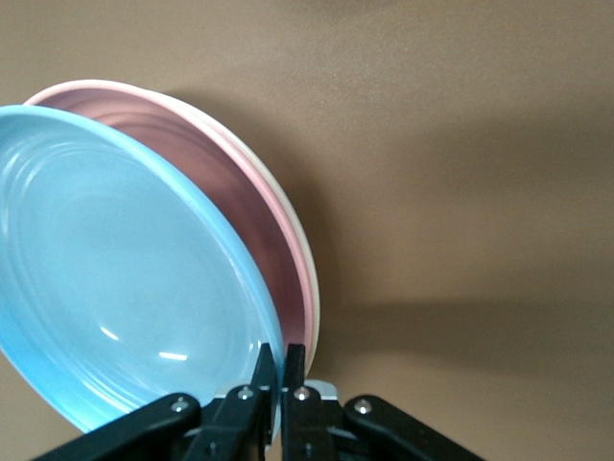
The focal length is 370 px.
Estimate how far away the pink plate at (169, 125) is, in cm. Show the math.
Real size ≈ 13.7 cm
Edge pixels: (88, 79), (318, 296)
Apparent size = √((318 - 88)² + (296 - 79)²) = 316 px
Distance from the camera = focal length · real size / apparent size = 370 · 13.7 / 316 = 16.0 cm
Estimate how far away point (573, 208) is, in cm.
14.5
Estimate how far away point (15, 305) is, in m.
0.209
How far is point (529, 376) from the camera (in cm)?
17.0
